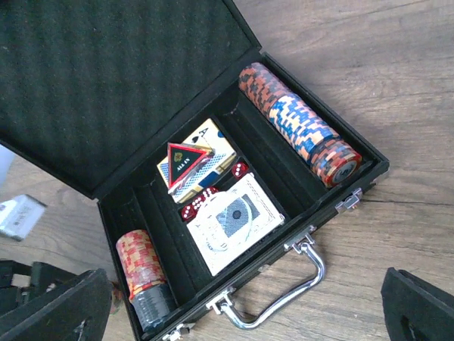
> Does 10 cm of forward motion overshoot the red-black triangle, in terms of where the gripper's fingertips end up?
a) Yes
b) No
b
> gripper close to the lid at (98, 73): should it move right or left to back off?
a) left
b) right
b
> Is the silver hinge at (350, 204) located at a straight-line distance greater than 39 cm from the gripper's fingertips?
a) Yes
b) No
b
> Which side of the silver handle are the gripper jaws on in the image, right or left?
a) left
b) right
b
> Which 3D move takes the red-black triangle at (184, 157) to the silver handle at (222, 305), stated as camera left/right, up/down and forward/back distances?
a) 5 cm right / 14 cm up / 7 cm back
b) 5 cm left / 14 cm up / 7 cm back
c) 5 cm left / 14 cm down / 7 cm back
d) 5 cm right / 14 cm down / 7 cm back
d
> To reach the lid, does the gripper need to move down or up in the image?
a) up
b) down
a
